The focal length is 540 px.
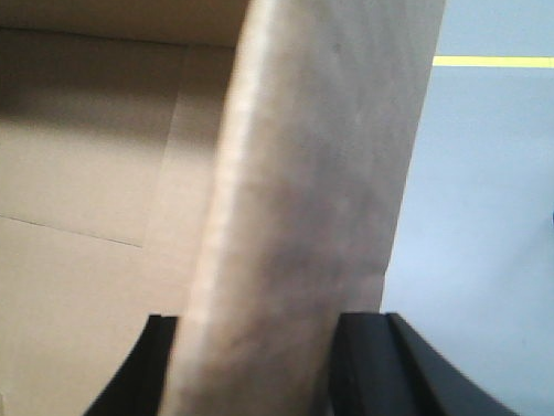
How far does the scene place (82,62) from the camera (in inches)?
14.34

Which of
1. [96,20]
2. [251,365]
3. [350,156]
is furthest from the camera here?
[96,20]

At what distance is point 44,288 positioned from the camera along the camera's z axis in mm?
351

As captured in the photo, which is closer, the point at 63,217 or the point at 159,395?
the point at 159,395

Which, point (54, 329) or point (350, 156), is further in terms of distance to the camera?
point (54, 329)

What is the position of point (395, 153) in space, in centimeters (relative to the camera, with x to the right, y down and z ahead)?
(4.2, -1.9, 19.5)

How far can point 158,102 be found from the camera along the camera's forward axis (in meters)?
0.341

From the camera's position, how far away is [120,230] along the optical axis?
0.341m

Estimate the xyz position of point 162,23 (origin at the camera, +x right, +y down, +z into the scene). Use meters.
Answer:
(-0.065, -0.105, 0.309)

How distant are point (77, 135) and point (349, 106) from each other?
28.2 centimetres

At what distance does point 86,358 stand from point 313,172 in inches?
11.16

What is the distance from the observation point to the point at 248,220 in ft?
0.279

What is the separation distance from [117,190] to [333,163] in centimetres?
25.6

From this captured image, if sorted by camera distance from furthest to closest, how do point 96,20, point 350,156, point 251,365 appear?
point 96,20 > point 350,156 > point 251,365

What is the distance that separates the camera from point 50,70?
369 millimetres

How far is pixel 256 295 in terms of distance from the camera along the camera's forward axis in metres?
0.085

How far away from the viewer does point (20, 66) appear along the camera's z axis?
0.374m

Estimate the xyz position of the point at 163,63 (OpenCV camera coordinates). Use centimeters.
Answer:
(-7.2, -9.3, 34.7)

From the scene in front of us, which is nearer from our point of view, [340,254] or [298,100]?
[298,100]

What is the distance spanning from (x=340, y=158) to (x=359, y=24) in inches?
1.15

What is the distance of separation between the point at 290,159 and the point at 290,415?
51 mm

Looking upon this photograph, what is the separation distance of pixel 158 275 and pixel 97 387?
3.07 inches

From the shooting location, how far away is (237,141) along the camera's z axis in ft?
0.279
